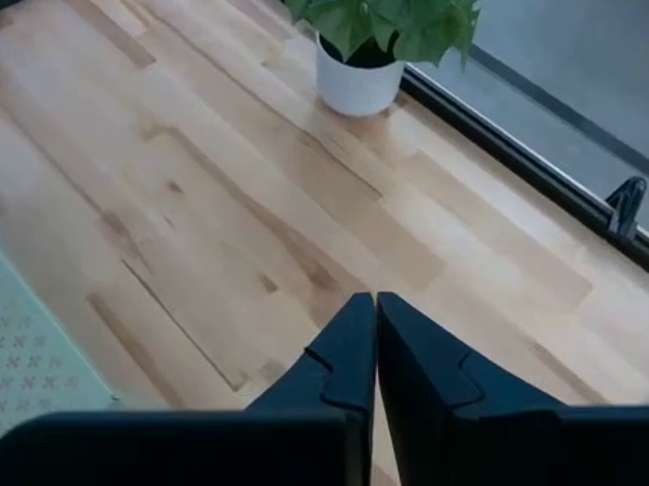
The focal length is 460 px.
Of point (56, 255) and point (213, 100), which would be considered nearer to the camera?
point (56, 255)

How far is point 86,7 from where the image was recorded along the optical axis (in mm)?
597

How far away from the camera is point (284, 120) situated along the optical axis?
0.519m

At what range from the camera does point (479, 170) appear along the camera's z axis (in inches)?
19.51

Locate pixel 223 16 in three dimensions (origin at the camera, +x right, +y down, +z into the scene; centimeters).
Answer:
(-13.0, -29.2, 59.6)

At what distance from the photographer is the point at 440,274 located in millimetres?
438

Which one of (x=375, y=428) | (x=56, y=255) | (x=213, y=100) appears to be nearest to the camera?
(x=375, y=428)

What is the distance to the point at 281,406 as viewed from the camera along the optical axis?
0.194 ft

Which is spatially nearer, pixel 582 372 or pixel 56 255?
pixel 582 372

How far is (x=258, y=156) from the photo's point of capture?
49.5 centimetres

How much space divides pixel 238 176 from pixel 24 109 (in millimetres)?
256

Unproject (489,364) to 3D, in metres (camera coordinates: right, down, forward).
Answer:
(0.026, 0.019, 0.071)

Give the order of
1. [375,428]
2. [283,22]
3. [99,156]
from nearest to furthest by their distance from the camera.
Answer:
[375,428] < [99,156] < [283,22]

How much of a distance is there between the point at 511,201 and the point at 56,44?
563 millimetres

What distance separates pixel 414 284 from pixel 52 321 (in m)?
0.290

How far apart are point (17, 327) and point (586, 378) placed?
428 millimetres

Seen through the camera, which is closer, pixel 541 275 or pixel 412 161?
pixel 541 275

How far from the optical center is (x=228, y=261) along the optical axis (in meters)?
0.438

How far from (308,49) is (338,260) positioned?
290 mm

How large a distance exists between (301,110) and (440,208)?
0.193 metres

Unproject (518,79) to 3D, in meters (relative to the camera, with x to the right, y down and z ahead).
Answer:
(0.759, -0.640, 1.775)

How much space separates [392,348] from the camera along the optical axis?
0.088m

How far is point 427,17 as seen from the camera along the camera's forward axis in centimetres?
34.2
